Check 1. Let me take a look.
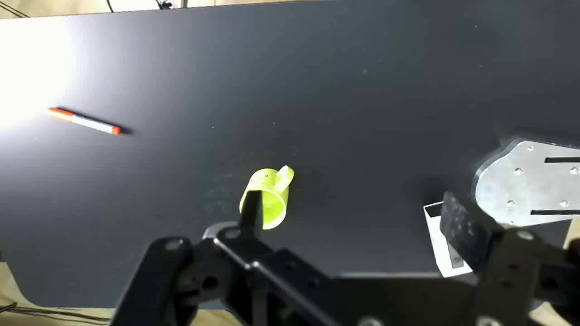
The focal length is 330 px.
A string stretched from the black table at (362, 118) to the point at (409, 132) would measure 97 mm.
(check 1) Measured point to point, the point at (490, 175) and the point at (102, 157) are 792 mm apart.
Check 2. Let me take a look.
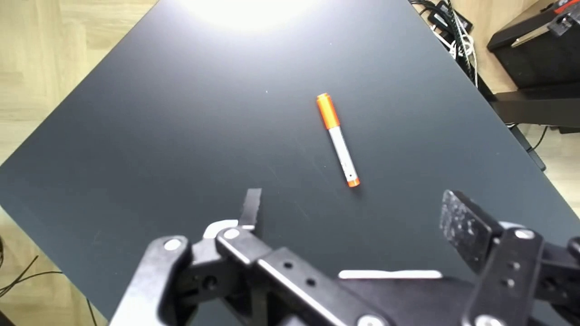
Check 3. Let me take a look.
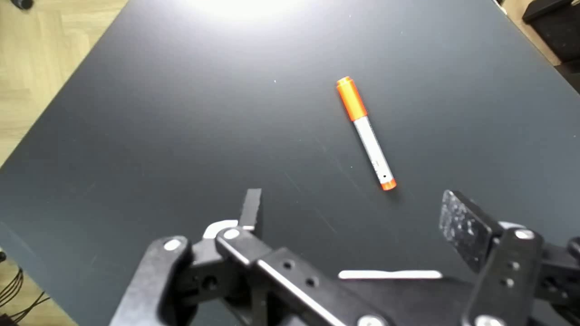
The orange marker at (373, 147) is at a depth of 382 mm.
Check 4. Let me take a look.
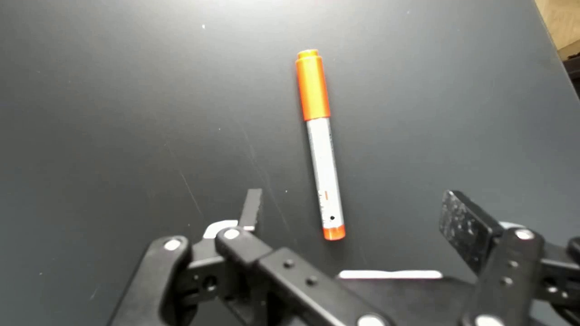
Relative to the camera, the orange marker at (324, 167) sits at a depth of 242 mm.
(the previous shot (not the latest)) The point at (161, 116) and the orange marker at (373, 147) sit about 273 mm from each other.
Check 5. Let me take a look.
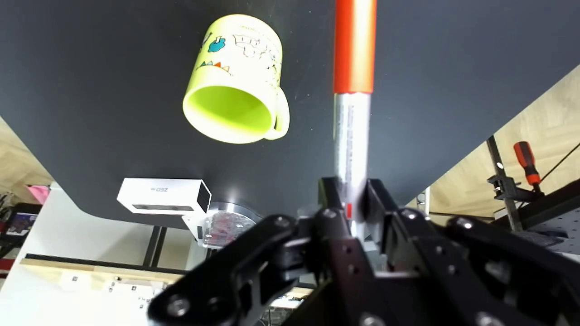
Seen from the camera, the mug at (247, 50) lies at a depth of 312 mm.
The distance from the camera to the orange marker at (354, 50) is 146 mm.
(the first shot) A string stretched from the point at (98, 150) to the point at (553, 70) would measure 880 mm.
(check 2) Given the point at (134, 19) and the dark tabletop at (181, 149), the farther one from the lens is the point at (134, 19).
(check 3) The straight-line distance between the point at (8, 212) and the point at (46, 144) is 132 mm.
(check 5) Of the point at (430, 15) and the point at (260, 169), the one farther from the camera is the point at (260, 169).
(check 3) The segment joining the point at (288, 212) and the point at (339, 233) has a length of 71 mm.
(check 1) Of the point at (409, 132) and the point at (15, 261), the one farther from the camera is the point at (15, 261).
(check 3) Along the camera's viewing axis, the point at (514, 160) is 379 mm out.
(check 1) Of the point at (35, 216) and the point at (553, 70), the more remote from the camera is the point at (35, 216).
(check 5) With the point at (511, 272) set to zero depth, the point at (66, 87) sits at 328 mm.
